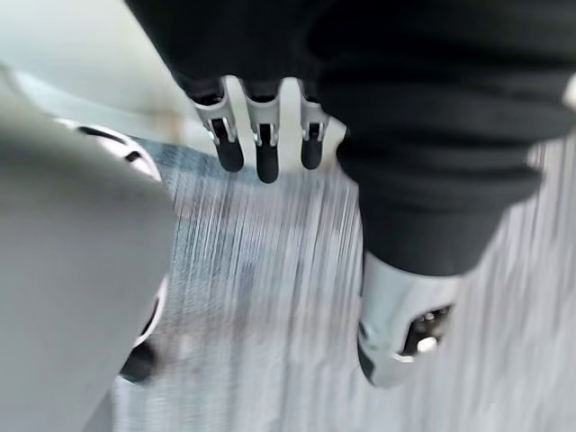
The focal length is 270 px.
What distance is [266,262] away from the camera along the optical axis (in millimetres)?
615

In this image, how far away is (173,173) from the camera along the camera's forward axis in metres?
0.548

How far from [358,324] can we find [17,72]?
16.63 inches

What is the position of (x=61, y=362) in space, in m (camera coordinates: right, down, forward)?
(-0.130, 0.077, 0.150)

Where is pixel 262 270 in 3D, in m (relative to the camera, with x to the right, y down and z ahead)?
(-0.077, 0.106, 0.611)

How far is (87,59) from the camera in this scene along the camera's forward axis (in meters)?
0.275

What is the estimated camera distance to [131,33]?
24.4 centimetres

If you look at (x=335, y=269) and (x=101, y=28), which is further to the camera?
(x=335, y=269)

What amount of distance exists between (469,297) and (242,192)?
2.450ft

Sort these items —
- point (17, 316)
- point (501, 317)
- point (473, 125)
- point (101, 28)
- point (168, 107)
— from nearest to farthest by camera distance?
1. point (473, 125)
2. point (17, 316)
3. point (101, 28)
4. point (168, 107)
5. point (501, 317)

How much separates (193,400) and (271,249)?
0.344 metres

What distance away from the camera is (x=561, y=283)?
100.4 centimetres

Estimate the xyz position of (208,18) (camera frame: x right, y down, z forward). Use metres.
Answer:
(-0.020, -0.046, 0.061)

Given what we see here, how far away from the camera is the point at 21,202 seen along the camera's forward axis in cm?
11.7

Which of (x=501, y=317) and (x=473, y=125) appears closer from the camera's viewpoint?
(x=473, y=125)

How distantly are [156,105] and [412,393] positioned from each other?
89.4 centimetres

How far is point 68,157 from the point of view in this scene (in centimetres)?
14.1

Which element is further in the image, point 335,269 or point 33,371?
point 335,269

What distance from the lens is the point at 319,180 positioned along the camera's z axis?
0.663 metres

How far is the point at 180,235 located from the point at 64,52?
34.5 cm

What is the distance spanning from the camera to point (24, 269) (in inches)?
4.72

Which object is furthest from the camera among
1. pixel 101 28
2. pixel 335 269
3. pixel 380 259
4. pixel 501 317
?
pixel 501 317

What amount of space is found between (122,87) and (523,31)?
39.4 cm
